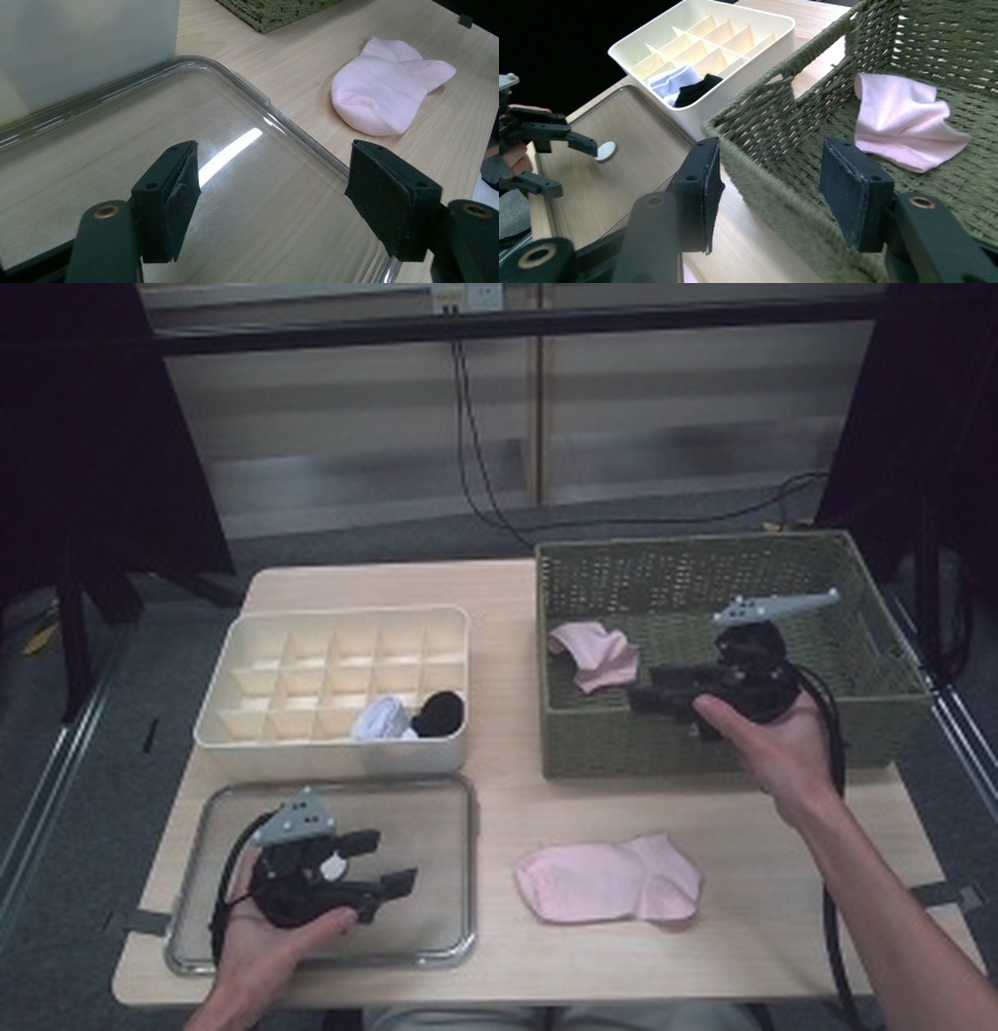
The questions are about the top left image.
The distance between the lens and the surface at (411,121) is 224 millimeters.
Looking at the table sock at pixel (389,98) and the surface at (385,33), the camera sits closer to the table sock at pixel (389,98).
In terms of distance to the camera, between the surface at (193,112) and the surface at (199,55) the larger belongs to the surface at (199,55).
Measured from the camera, the surface at (165,108) is 176 millimeters away.
Looking through the camera, the surface at (170,53) is about 199 millimeters away.
